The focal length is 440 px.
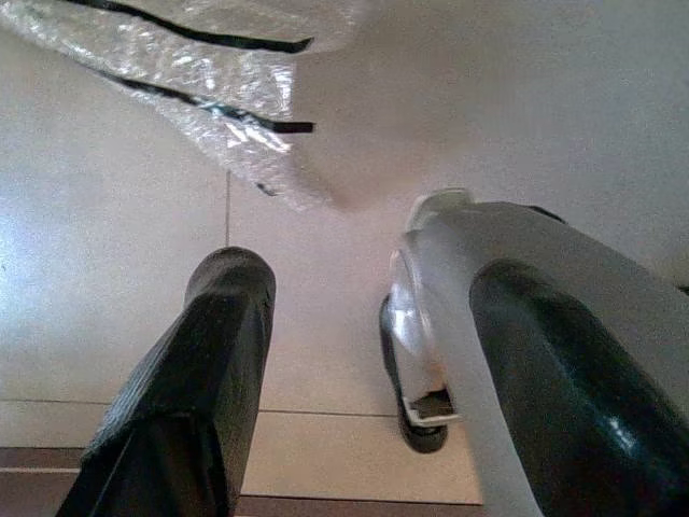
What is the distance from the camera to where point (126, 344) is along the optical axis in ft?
1.856

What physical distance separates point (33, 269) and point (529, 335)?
0.667 meters

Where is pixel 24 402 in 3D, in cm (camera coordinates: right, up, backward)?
(-43.8, -19.7, -58.2)

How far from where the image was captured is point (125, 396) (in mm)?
60

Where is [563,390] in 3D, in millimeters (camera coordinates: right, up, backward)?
(32, -20, -64)

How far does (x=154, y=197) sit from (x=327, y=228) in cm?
22.4

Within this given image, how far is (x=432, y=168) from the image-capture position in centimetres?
53.8

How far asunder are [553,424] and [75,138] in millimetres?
642

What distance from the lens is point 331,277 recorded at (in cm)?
54.7

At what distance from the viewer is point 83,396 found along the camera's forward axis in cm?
57.0

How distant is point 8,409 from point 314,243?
476 millimetres

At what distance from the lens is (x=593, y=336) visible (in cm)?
6.7

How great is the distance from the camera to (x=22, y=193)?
56.5cm

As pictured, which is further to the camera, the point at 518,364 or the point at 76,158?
the point at 76,158

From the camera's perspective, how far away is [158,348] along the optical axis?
0.065 m

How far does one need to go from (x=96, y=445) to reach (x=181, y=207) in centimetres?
52.9

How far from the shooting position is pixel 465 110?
1.767ft

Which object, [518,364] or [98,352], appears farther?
[98,352]

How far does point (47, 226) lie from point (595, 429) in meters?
0.664

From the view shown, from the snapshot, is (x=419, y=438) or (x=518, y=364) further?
(x=419, y=438)

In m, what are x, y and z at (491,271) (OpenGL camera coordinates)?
(0.032, -0.003, -0.098)
